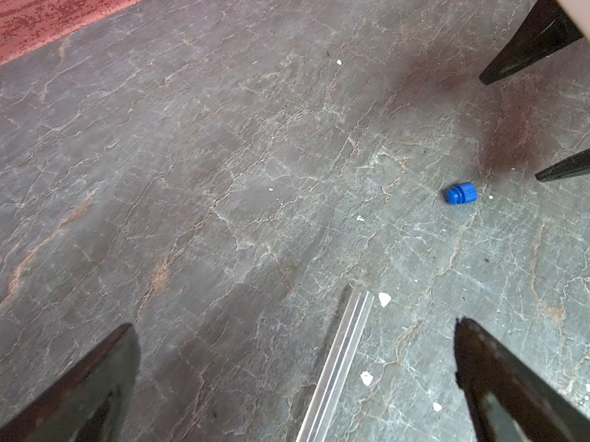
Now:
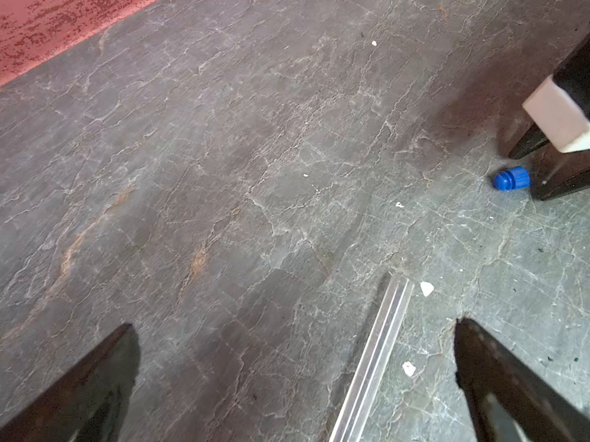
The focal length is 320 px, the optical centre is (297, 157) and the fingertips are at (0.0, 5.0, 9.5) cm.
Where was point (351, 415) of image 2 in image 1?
[312, 427]
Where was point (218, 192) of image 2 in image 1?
[182, 206]
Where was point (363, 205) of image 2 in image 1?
[326, 219]
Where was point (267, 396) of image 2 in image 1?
[228, 413]
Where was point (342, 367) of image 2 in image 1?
[303, 379]
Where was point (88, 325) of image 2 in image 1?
[37, 348]
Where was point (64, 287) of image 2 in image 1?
[12, 307]
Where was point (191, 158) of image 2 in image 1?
[155, 171]
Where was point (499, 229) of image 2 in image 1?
[451, 240]
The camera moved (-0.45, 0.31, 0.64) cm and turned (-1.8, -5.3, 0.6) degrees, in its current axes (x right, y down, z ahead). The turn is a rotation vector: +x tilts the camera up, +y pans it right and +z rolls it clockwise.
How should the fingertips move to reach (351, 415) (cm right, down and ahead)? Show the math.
In image 1: (312, 427)
Lens distortion: small
Corrected for the turn = (312, 427) rotated by (1.8, 5.3, -0.6) degrees = (344, 412)
Disparity in x = 344 - 351 = -7 px, too small to triangulate
Estimated depth ≈ 19.0 cm
Right of the camera ≈ 3.2 cm
Down from the camera ≈ 14.4 cm
From the fingertips = (right, down, depth) - fingertips = (3.2, 14.4, 19.0) - (0.0, 5.0, 9.5) = (3.2, 9.4, 9.5) cm
Between the fingers? no
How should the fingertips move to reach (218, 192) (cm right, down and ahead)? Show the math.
In image 1: (182, 206)
Lens distortion: small
Corrected for the turn = (182, 206) rotated by (1.8, 5.3, -0.6) degrees = (215, 196)
Disparity in y = 196 - 192 = 4 px, too small to triangulate
Estimated depth ≈ 28.0 cm
Right of the camera ≈ -6.9 cm
Down from the camera ≈ 2.9 cm
From the fingertips = (right, down, depth) - fingertips = (-6.9, 2.9, 28.0) - (0.0, 5.0, 9.5) = (-6.9, -2.1, 18.5) cm
Between the fingers? no
